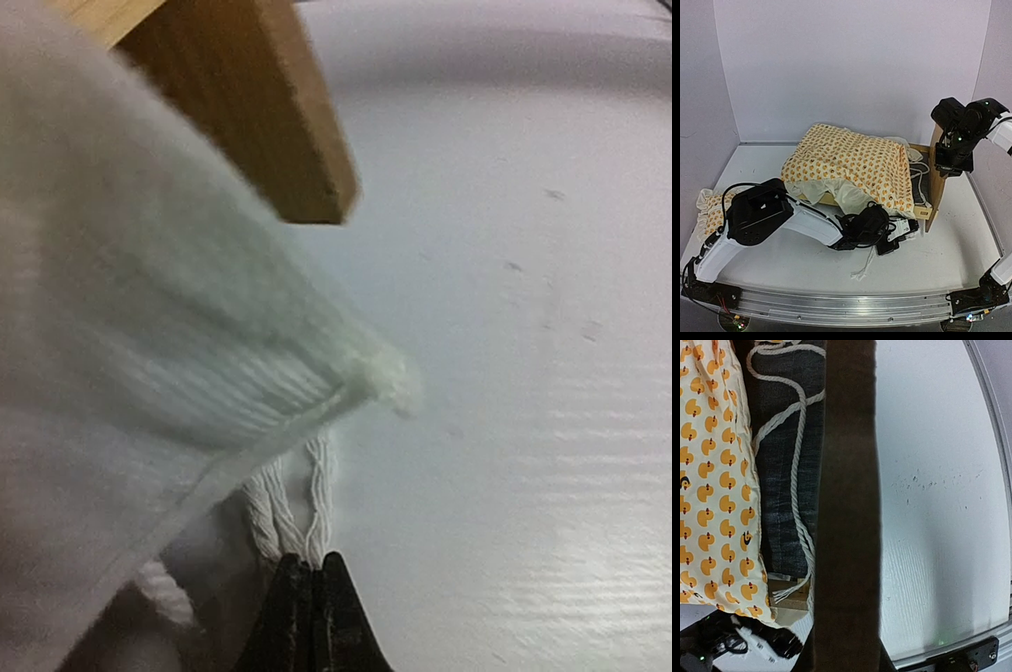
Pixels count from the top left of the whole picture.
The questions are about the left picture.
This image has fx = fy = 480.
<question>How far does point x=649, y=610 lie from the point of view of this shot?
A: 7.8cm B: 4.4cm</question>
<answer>A: 7.8cm</answer>
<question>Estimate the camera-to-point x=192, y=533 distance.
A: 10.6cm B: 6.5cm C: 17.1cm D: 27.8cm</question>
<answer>A: 10.6cm</answer>
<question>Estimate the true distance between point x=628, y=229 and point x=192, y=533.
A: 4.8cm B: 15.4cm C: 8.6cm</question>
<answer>B: 15.4cm</answer>
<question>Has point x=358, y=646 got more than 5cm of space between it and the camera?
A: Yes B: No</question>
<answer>A: Yes</answer>
